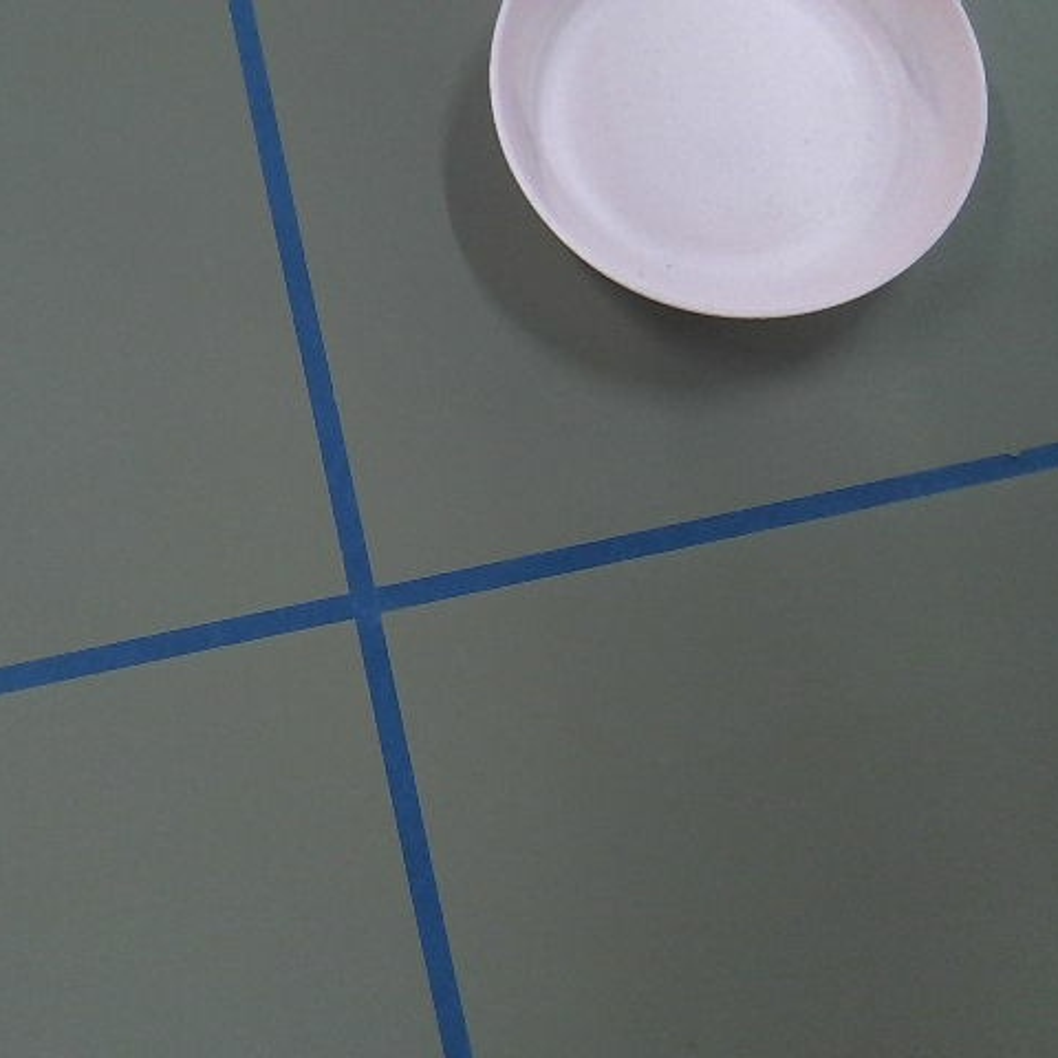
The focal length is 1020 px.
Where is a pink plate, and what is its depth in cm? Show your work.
Pixel: (757, 159)
Opposite edges: (508, 158), (979, 158)
Apparent span = 979 - 508 = 471 px
Actual span ≈ 18.7 cm
Depth = focal length * actual span / apparent span = 1020 * 18.7 / 471 = 40.5 cm
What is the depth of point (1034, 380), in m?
0.42
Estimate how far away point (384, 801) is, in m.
0.39
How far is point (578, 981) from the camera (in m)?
0.38
